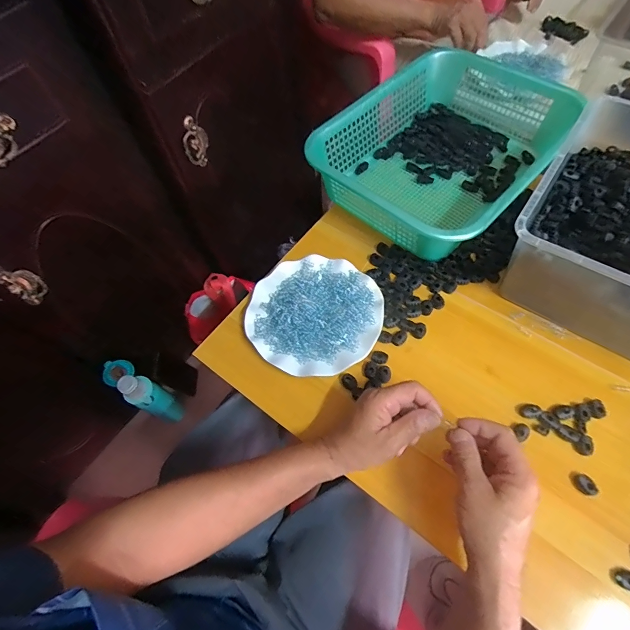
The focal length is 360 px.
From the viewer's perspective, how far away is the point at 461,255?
54.2 centimetres

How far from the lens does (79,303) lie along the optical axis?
2.233 feet

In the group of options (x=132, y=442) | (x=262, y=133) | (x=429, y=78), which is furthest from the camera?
(x=132, y=442)

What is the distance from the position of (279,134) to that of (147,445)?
0.822 m

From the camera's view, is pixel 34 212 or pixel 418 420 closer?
pixel 418 420

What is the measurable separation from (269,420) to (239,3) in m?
0.630

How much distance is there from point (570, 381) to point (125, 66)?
0.732 meters

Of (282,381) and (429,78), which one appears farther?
(429,78)

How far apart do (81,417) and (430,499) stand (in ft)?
2.492

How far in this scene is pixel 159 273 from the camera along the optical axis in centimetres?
78.1

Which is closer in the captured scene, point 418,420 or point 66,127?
point 418,420

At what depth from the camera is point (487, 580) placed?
11.63 inches

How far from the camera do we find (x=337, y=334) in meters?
0.482

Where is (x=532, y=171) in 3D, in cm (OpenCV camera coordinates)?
(29.2, -19.3, 48.9)

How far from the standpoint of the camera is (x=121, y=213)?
2.046 feet

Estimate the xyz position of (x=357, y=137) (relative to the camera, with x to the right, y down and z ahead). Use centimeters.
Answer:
(7.2, -30.4, 62.1)

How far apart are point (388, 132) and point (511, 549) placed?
648 millimetres

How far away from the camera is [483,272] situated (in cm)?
53.6

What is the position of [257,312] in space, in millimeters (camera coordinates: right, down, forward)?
(-81, -3, 507)

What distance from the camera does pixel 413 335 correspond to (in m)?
0.496

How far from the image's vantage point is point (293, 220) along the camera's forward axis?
0.999m

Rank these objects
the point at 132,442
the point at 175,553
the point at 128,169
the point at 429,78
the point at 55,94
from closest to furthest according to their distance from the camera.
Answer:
the point at 175,553, the point at 55,94, the point at 128,169, the point at 429,78, the point at 132,442

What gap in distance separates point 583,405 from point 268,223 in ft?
2.500
